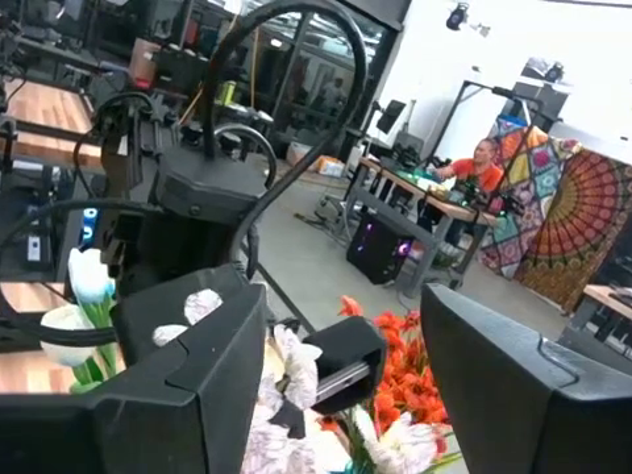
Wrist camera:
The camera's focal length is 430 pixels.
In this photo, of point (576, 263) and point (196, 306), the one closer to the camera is point (196, 306).
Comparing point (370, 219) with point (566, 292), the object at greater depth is point (566, 292).
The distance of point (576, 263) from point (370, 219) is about 2.32 metres.
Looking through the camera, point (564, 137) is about 4.58 metres away.
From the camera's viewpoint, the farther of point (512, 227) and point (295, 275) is point (512, 227).
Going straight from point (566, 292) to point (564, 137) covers 1.66 metres.
